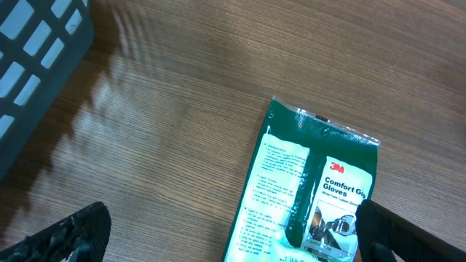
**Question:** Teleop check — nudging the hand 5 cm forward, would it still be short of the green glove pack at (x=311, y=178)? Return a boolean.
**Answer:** True

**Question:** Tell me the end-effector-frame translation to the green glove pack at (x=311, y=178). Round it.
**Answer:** 0.08 m right, then 0.08 m down, then 0.12 m forward

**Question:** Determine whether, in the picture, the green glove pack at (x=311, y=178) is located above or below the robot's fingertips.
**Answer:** Above

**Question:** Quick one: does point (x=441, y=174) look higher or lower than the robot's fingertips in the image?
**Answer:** Higher

